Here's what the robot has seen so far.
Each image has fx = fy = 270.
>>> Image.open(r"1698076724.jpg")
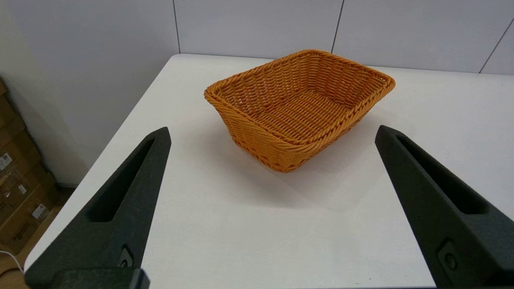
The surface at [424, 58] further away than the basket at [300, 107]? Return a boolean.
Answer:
true
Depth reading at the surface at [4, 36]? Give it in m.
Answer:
0.688
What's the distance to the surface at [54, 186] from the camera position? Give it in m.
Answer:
1.072
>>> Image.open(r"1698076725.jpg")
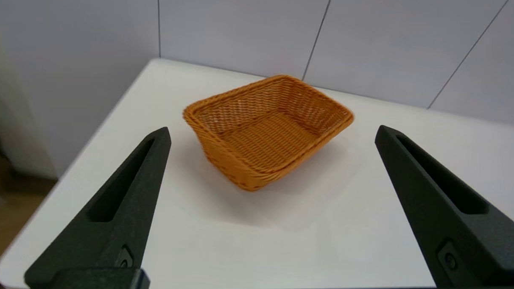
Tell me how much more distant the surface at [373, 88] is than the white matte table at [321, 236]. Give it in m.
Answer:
0.378
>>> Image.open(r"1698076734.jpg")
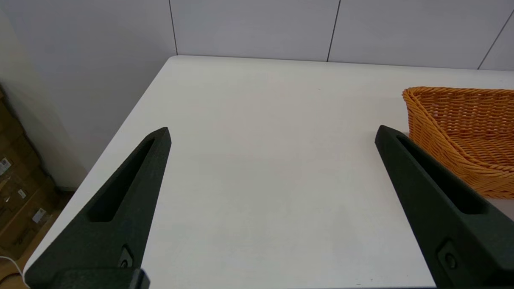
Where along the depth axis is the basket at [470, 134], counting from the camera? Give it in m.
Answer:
0.467
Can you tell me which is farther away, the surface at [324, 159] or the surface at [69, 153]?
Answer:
surface at [69, 153]
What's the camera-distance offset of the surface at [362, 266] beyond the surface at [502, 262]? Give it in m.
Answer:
0.236
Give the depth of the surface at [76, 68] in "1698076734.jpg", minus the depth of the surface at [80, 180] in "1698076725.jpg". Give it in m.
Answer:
0.337
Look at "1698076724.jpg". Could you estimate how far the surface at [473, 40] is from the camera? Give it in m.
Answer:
0.681
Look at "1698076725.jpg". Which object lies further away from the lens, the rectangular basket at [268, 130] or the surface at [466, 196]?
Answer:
rectangular basket at [268, 130]
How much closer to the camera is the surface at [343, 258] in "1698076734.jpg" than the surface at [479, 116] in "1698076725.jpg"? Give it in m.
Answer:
0.558
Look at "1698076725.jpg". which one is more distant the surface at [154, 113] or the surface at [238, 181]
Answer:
surface at [154, 113]
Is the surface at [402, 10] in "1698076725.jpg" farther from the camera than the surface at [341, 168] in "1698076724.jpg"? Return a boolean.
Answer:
true
